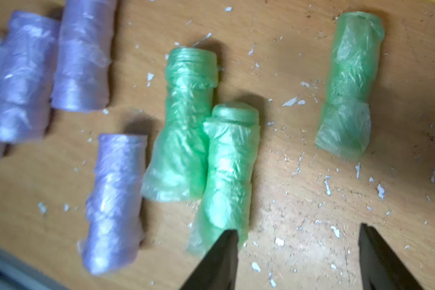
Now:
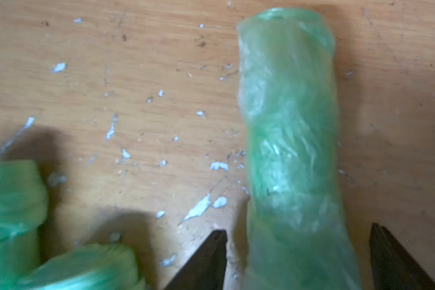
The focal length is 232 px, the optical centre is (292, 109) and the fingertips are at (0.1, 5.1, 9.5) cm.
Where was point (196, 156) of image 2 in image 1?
[293, 76]
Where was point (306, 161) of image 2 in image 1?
[358, 85]
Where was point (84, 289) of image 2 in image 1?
[246, 115]
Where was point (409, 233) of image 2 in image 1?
[394, 143]
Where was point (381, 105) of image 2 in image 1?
[398, 75]
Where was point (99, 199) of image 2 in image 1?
[240, 84]
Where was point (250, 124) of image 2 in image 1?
[338, 62]
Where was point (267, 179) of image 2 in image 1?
[339, 88]
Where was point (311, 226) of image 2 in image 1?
[354, 113]
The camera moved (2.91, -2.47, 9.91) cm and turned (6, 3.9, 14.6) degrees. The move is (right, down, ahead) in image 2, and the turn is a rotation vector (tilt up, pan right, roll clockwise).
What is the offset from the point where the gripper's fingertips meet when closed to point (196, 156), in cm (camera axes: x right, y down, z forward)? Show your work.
Match in image 1: (293, 76)
Lens distortion: small
With the camera's turn undone = (293, 76) rotated by (-6, -3.9, -14.6) degrees = (272, 103)
Parallax in x = 272 - 196 = 76 px
Pixels from centre = 272 - 292 = -20 px
Depth = (focal length * move right - pixels from centre * move ahead) / parallax = (232 * 2.91 - (-20) * 9.91) / 76 = (675.12 - (-198.2)) / 76 = 873.32 / 76 = 11.5 cm
Right of the camera = (x - centre x) * depth / focal length = (196 - 292) * 11.5 / 232 = -4.8 cm
Down from the camera = (y - centre y) * depth / focal length = (156 - 109) * 11.5 / 232 = 2.3 cm
From the fingertips = (right, down, depth) - fingertips = (-4.8, 2.3, 11.5) - (0.1, 5.1, 9.5) = (-4.9, -2.8, 2.0) cm
Is that point where the fingertips would close? no
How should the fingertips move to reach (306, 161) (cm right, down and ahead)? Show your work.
Match in image 1: (358, 85)
Lens distortion: small, but non-square pixels can throw off triangulation
Depth by eye ~ 7.7 cm
Right of the camera = (x - centre x) * depth / focal length = (306 - 292) * 7.7 / 232 = 0.5 cm
Down from the camera = (y - centre y) * depth / focal length = (161 - 109) * 7.7 / 232 = 1.7 cm
From the fingertips = (right, down, depth) - fingertips = (0.5, 1.7, 7.7) - (0.1, 5.1, 9.5) = (0.4, -3.4, -1.8) cm
Is that point where the fingertips would close? no
